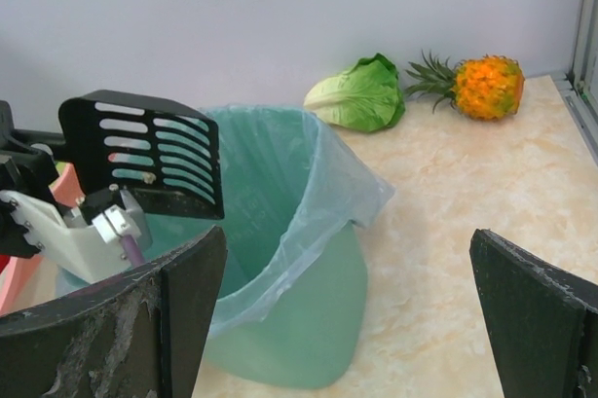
Where does the black slotted scoop sit, left or right, with respect to the gripper?
left
From the fingertips, how far forward (along the gripper axis) is the black slotted scoop, in centimetres? Just the number.
15.1
